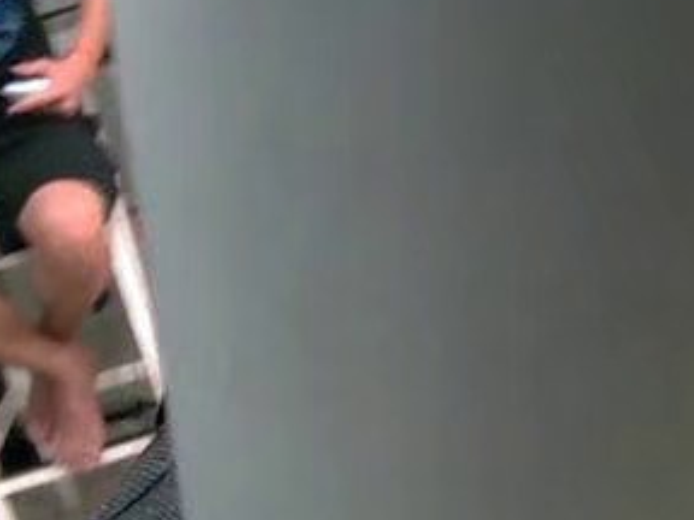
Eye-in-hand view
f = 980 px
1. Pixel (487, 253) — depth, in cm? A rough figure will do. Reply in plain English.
The camera sees pixel (487, 253) at a depth of 4 cm.
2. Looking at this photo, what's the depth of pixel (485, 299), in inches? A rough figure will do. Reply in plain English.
Seen from the camera, pixel (485, 299) lies at a depth of 2 in.
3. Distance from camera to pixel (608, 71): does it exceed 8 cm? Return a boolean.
false
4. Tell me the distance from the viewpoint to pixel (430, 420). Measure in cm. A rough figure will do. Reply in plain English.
From where the picture was taken, pixel (430, 420) is about 5 cm away.
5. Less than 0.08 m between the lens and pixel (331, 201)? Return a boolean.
true
